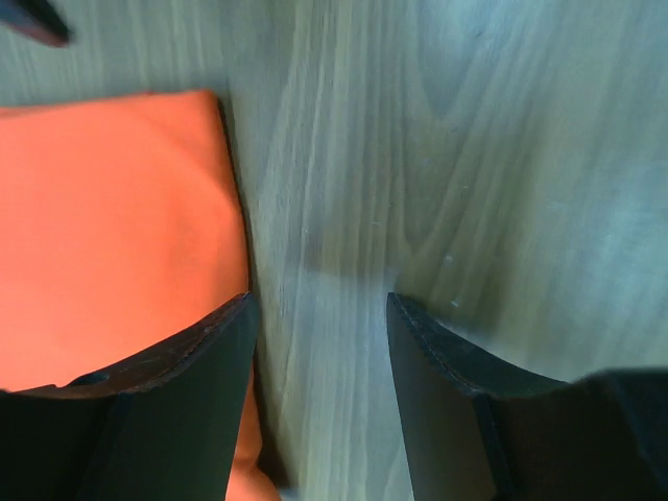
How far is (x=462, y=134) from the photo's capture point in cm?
12.1

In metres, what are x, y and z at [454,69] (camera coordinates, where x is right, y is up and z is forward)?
(0.034, 0.054, 0.116)

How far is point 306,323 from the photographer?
0.17 m

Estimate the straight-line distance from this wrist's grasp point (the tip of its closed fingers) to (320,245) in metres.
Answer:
0.02

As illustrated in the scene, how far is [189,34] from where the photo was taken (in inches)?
5.83

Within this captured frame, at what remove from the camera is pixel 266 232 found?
16.4cm

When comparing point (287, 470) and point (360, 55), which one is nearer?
point (360, 55)

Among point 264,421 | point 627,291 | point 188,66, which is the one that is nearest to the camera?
point 627,291

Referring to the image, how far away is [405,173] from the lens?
13.3 cm

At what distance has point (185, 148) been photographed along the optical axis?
0.491 ft

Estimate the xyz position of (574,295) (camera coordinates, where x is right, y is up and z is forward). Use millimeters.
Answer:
(73, -12, 124)

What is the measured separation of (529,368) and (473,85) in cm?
9.4

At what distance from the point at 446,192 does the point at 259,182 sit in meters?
0.07

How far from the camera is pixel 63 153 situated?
0.17 m

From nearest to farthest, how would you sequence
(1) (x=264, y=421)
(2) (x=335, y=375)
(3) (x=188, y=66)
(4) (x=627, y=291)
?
(4) (x=627, y=291) < (3) (x=188, y=66) < (2) (x=335, y=375) < (1) (x=264, y=421)

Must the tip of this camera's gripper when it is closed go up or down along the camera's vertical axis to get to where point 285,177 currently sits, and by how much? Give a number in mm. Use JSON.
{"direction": "up", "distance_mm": 45}

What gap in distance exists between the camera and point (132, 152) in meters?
0.16

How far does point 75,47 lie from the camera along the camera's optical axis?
0.566 ft

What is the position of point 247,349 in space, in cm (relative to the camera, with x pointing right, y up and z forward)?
(-3.0, -3.2, 14.0)

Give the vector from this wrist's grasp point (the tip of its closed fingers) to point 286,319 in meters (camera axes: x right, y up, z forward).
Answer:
(-0.016, -0.011, 0.026)

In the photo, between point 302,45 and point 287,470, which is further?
point 287,470

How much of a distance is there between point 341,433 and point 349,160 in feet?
0.40

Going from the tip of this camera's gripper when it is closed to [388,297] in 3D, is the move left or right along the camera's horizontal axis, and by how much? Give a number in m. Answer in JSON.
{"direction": "right", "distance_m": 0.024}

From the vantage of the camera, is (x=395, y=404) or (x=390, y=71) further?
(x=395, y=404)

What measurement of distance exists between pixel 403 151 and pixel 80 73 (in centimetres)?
14.8

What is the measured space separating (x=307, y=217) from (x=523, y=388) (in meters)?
0.10

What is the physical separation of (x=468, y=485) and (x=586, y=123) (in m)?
0.10
